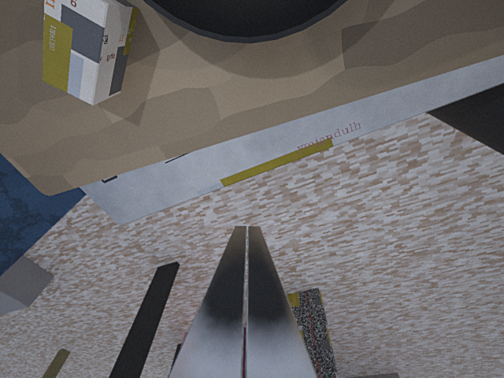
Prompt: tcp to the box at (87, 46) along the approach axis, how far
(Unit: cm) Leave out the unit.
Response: 5.8

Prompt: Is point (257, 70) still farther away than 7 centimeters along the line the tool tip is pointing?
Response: yes

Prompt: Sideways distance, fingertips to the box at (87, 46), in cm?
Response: left 9.5

